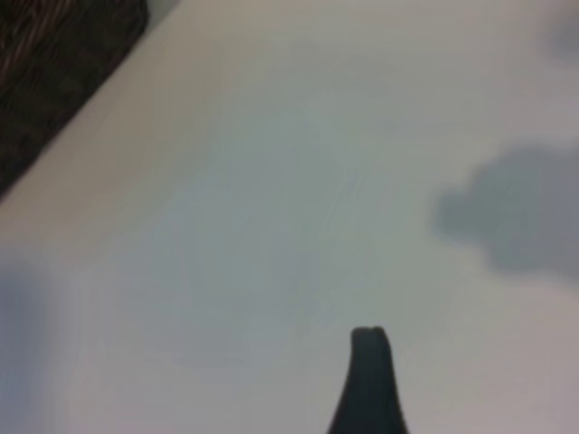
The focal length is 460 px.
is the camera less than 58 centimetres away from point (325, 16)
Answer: yes
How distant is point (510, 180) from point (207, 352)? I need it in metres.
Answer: 0.232 metres
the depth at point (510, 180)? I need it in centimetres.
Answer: 29.8 centimetres
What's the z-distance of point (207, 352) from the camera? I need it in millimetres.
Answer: 323 millimetres
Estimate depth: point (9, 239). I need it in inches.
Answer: 16.0 inches
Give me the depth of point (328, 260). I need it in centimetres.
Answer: 31.7 centimetres
